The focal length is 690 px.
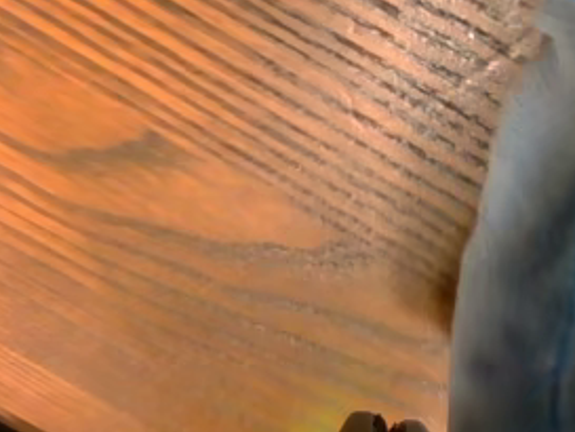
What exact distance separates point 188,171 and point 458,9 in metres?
0.05

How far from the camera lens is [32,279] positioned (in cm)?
15.9

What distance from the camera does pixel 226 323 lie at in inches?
5.10

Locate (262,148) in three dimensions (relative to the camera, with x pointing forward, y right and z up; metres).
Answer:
(0.091, -0.003, 0.009)

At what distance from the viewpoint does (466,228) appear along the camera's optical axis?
0.08 meters

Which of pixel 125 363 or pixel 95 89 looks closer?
pixel 95 89

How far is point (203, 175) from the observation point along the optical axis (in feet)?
0.33

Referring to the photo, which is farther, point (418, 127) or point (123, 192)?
point (123, 192)

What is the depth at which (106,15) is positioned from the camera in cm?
8.8

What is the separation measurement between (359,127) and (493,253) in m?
0.02

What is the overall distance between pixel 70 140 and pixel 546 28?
0.253 feet

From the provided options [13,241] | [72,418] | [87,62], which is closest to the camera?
[87,62]

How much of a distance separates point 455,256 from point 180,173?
0.139ft

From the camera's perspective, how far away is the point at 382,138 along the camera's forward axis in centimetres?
7.9

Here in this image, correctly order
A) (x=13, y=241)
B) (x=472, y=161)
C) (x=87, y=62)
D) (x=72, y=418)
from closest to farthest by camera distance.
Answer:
(x=472, y=161), (x=87, y=62), (x=13, y=241), (x=72, y=418)

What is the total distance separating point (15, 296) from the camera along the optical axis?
0.17 meters

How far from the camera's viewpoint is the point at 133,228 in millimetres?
122

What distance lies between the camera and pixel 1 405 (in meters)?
0.25

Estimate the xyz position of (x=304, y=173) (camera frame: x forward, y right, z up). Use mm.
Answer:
(90, 2, 6)

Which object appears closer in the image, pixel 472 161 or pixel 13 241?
pixel 472 161

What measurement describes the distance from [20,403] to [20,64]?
16.2cm

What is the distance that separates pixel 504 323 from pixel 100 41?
2.51 inches

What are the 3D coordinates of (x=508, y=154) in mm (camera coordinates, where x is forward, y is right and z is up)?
(71, 24, 7)
